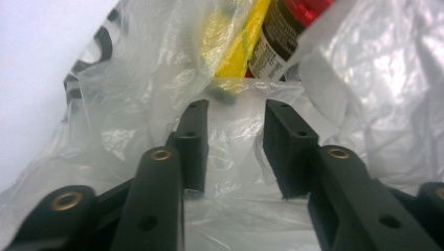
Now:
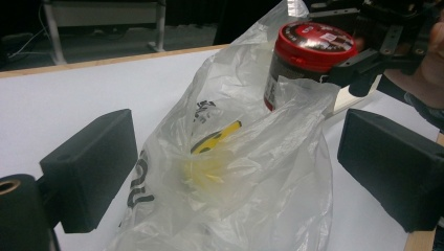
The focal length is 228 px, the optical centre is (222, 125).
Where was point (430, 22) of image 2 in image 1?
out of view
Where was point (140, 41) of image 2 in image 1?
out of view
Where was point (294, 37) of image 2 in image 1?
moved
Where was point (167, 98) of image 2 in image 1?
out of view
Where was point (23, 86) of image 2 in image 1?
out of view
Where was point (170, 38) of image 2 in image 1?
out of view
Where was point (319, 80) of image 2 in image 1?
moved
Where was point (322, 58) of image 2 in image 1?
moved
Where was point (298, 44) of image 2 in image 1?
moved
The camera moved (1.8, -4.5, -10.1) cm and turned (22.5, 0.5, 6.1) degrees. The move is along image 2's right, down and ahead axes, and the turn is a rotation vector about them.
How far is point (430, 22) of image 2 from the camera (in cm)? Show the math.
Same point in image 1: out of view, so can't triangulate
Estimated depth ≈ 19.5 cm
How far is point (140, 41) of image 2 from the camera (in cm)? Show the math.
Same point in image 1: out of view, so can't triangulate
Estimated depth ≈ 208.1 cm
